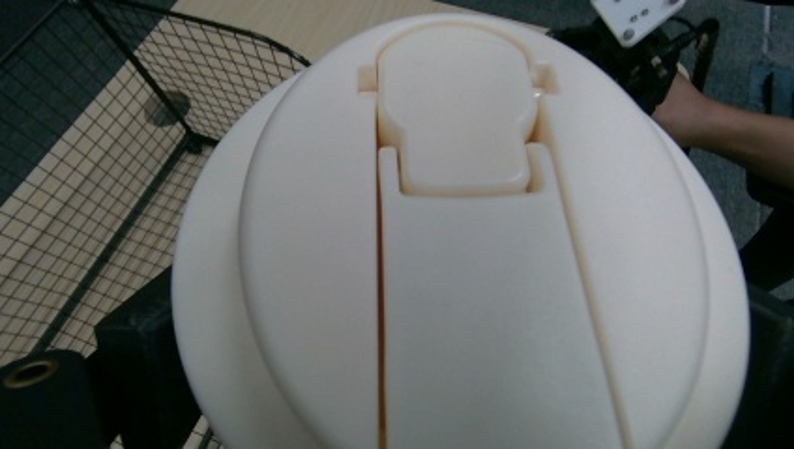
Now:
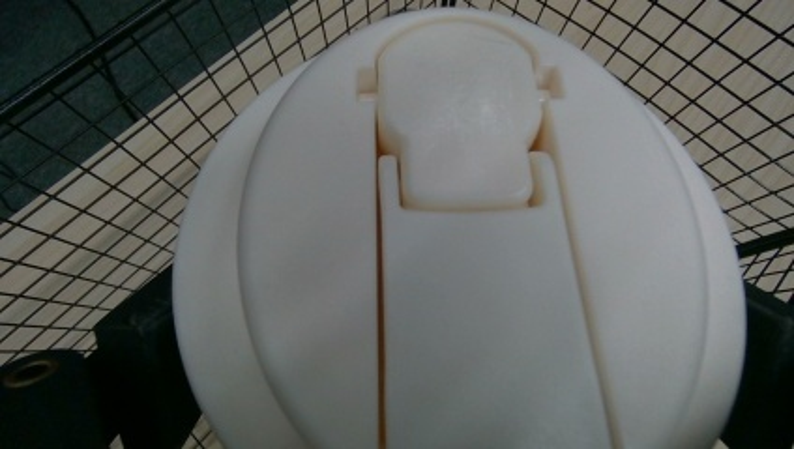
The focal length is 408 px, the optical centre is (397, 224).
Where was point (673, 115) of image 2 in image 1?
hidden
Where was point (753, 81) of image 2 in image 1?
hidden
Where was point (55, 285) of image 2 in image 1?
out of view
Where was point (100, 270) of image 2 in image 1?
out of view
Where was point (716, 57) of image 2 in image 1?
hidden
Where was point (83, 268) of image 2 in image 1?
out of view
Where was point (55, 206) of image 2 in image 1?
out of view
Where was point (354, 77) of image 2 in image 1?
moved
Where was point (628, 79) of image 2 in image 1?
hidden
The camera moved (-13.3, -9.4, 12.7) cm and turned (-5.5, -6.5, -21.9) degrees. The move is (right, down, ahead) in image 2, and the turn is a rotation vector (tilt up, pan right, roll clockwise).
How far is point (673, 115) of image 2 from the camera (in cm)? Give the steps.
Match in image 1: hidden, so can't triangulate
Depth by eye ~ 29.3 cm
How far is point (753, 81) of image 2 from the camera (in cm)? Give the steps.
Match in image 1: hidden, so can't triangulate
Depth by eye ~ 30.5 cm
